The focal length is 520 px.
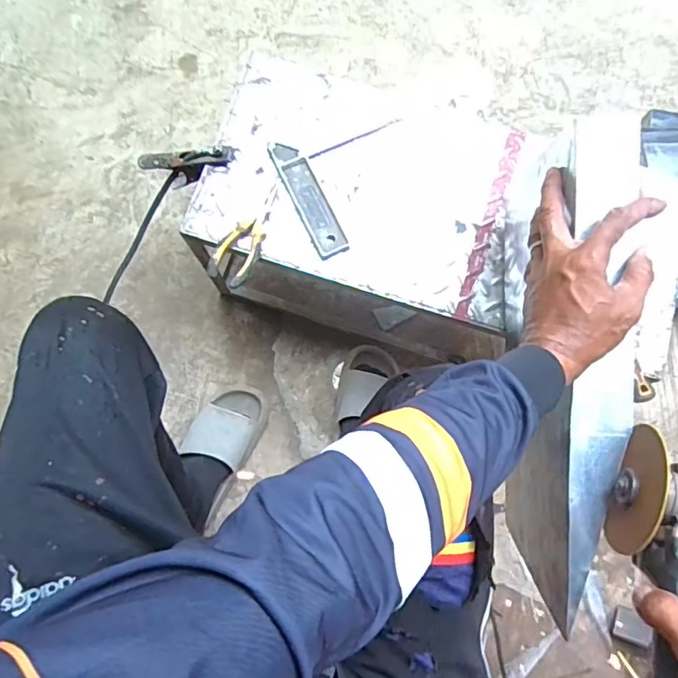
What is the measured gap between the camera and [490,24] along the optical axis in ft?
3.74

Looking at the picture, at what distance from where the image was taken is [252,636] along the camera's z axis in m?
0.19

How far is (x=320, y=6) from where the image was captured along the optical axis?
1126 millimetres

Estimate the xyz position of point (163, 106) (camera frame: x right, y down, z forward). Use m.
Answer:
(-0.360, -0.476, 1.063)

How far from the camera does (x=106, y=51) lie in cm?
108.2

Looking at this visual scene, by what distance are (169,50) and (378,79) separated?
1.469 ft

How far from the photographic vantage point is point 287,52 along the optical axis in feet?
3.62

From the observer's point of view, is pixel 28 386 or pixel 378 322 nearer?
pixel 28 386

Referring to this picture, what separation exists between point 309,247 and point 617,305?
40.6cm

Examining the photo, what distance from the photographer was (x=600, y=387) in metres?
0.44

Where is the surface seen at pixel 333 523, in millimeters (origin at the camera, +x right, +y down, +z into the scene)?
(-2, 90, 253)

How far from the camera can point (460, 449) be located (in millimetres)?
316

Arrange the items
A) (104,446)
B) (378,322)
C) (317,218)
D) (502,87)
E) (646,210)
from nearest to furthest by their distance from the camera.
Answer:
(646,210) < (104,446) < (317,218) < (378,322) < (502,87)

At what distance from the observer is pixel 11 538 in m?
0.41

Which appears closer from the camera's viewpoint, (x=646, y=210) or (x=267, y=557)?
(x=267, y=557)

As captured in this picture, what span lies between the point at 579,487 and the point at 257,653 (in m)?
0.35

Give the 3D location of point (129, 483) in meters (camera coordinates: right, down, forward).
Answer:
(-0.180, 0.124, 0.447)

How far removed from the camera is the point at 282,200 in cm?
70.6

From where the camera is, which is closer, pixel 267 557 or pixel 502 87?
pixel 267 557

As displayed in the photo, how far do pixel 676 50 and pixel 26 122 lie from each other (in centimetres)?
137.8

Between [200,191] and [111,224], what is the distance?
0.39m

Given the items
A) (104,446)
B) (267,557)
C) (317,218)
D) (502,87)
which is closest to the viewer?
(267,557)

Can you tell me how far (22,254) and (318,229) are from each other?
2.039 ft
